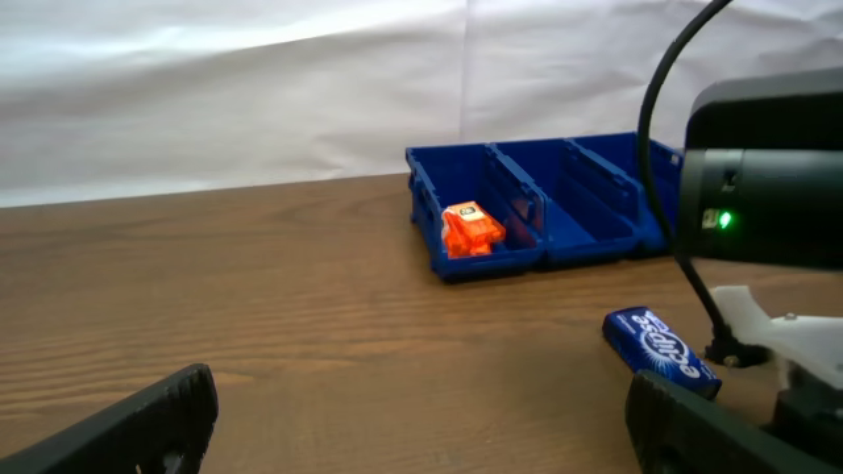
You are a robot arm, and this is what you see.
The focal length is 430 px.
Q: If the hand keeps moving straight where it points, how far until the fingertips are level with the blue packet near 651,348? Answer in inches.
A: approximately 6.9in
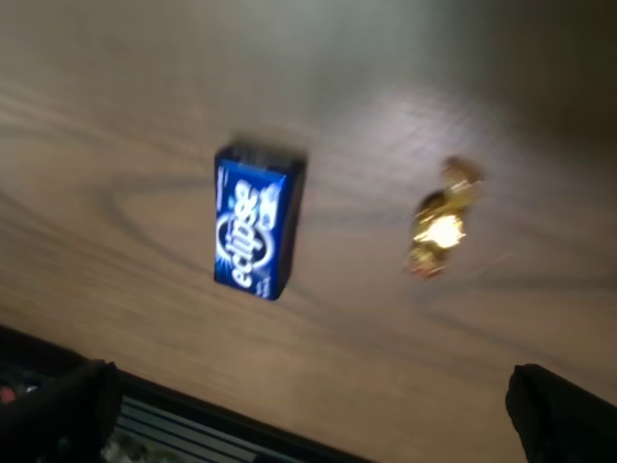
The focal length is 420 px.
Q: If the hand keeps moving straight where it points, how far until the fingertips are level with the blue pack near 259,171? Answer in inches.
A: approximately 4.2in
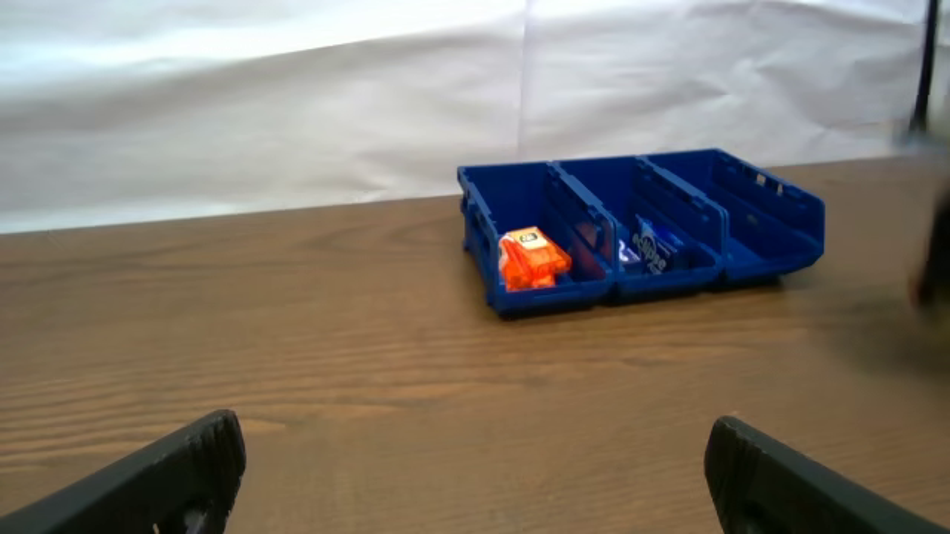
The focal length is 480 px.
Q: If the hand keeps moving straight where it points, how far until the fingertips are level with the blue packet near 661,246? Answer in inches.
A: approximately 13.3in
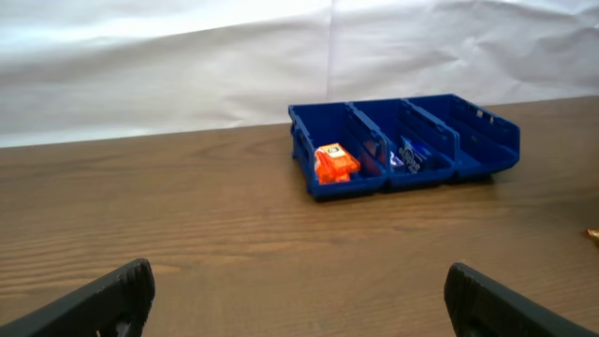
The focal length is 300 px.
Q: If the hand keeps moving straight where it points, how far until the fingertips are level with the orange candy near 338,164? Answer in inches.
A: approximately 11.9in
